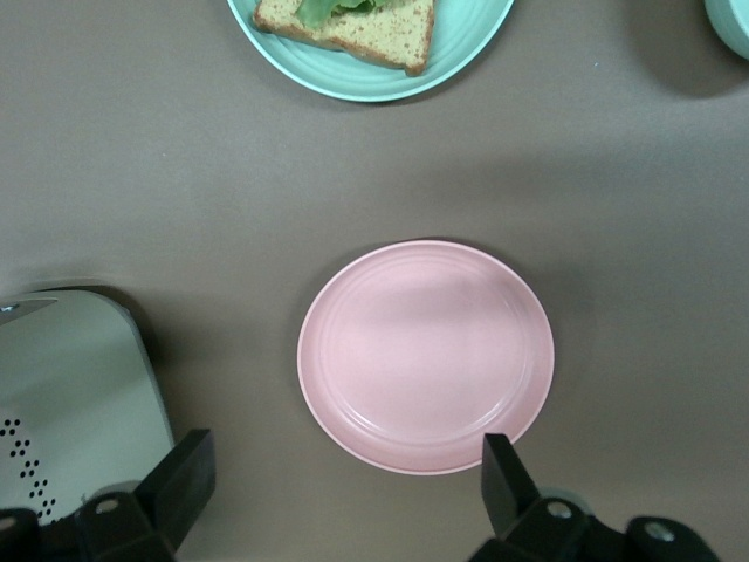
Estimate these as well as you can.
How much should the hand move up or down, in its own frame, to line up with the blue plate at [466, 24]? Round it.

You'd move 22 cm up.

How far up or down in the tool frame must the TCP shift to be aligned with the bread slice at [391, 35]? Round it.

Shift 21 cm up.

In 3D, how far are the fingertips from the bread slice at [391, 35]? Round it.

26 cm away.

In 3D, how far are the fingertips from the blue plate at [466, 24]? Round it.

28 cm away.

